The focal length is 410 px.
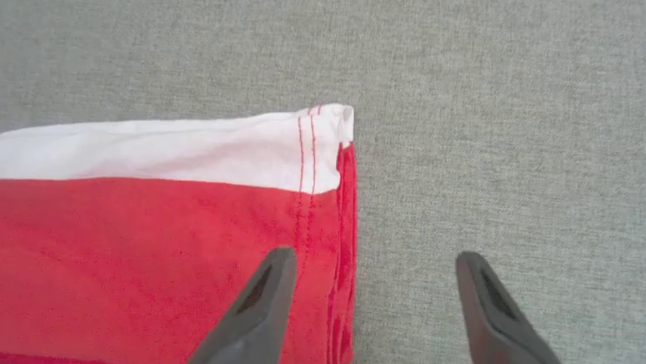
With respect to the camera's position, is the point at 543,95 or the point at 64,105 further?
the point at 64,105

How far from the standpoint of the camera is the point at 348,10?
20.3 centimetres

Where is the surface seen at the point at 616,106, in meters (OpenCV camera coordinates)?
(0.122, -0.032, 0.164)

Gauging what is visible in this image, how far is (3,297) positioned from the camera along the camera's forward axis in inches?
7.07

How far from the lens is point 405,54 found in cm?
18.9

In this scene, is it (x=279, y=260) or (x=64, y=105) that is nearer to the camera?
(x=279, y=260)

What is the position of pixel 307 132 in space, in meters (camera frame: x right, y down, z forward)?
(-0.006, -0.021, 0.178)

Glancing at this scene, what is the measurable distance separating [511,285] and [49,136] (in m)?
0.214

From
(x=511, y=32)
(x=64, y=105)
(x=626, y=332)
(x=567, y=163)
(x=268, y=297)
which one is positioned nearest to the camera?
(x=268, y=297)

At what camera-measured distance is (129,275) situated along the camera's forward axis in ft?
0.574

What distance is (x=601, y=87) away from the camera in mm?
168

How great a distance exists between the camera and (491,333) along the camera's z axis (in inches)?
3.01

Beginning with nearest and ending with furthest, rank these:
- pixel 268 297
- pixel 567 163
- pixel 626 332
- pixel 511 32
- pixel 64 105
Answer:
pixel 268 297, pixel 626 332, pixel 567 163, pixel 511 32, pixel 64 105

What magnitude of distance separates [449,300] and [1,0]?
0.962 feet

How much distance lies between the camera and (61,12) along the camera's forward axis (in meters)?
0.240

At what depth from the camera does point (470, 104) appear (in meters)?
0.176

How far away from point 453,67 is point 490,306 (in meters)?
0.128

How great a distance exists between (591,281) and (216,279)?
0.482ft

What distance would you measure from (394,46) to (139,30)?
0.130 meters

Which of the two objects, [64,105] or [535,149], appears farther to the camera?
[64,105]

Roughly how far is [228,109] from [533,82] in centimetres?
13.5

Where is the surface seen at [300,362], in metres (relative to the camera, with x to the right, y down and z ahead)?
(-0.009, 0.070, 0.155)

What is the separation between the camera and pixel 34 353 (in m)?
0.173
